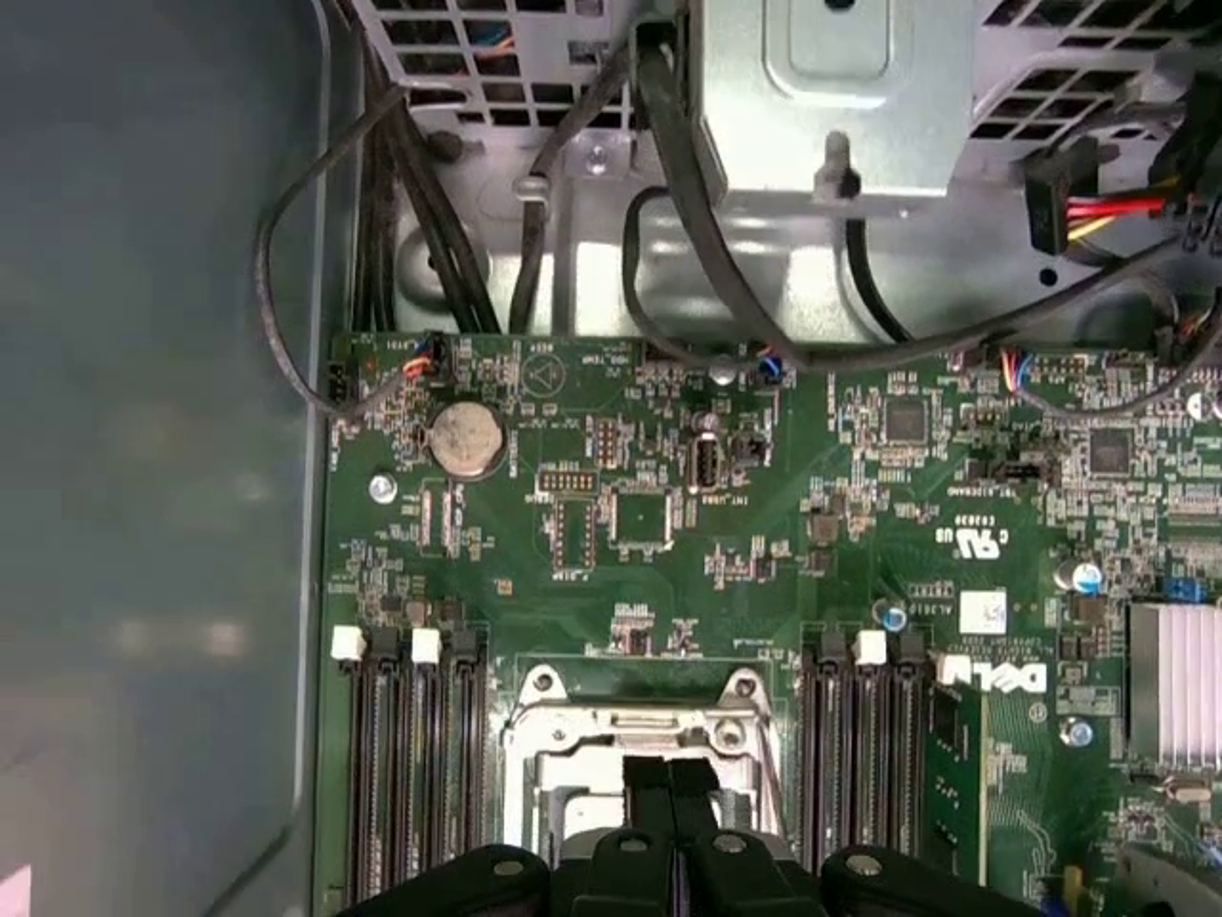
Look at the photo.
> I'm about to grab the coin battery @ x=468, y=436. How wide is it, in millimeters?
22 mm
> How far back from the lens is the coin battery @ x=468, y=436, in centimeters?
It's about 20.6 cm away.
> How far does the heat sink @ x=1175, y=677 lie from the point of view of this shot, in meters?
0.197 m.
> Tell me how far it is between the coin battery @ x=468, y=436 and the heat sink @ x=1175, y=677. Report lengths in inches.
Best guess: 7.8 in.
